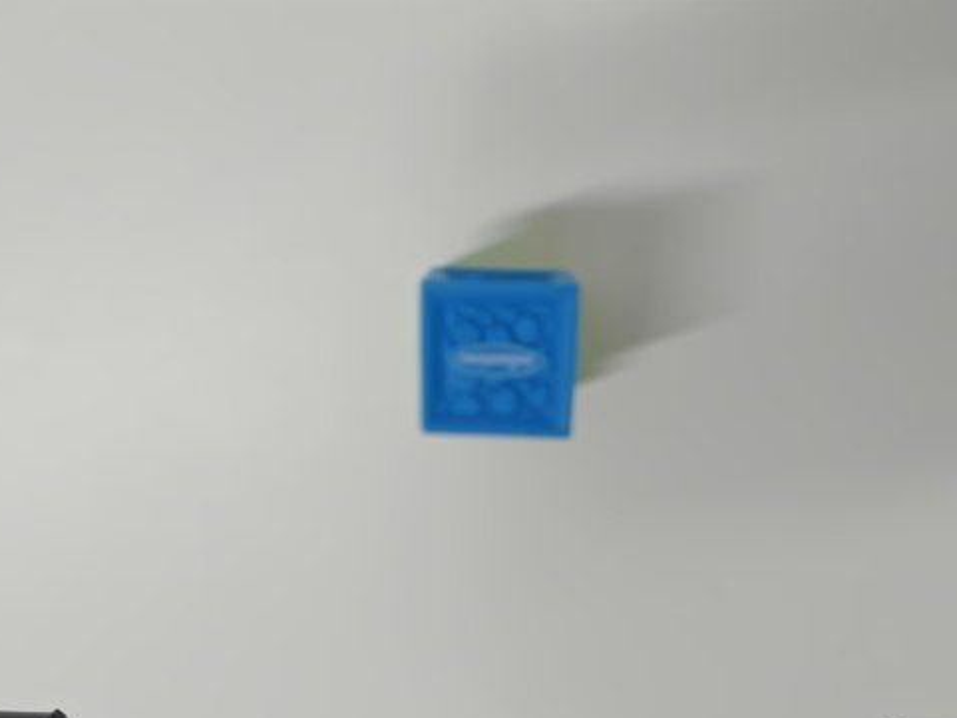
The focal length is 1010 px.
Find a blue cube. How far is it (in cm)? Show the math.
Position in the image: (500, 327)
Edges: (422, 349), (575, 354)
Span in the image = sqrt((575 - 422)^2 + (354 - 349)^2) = 153 px
Actual span ≈ 5.3 cm
Distance from the camera = focal length * actual span / span in the image = 1010 * 5.3 / 153 = 35.0 cm
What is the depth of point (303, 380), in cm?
45.4
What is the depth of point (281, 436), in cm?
46.2
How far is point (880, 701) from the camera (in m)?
0.496
